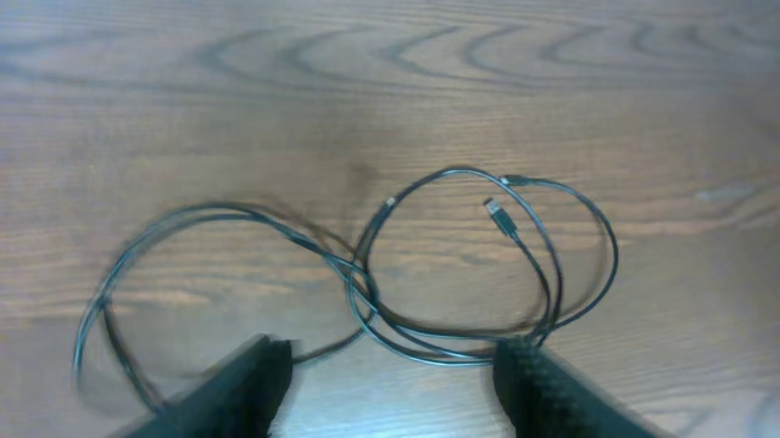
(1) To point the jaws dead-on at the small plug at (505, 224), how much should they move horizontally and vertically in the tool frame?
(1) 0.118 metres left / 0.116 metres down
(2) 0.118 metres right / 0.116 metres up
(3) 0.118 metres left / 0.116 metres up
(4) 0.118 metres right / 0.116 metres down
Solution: (4) 0.118 metres right / 0.116 metres down
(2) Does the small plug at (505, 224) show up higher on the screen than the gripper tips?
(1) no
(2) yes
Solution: (2) yes
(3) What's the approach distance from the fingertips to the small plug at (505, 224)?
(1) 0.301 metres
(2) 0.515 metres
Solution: (1) 0.301 metres
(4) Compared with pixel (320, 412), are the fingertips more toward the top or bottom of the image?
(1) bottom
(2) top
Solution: (2) top
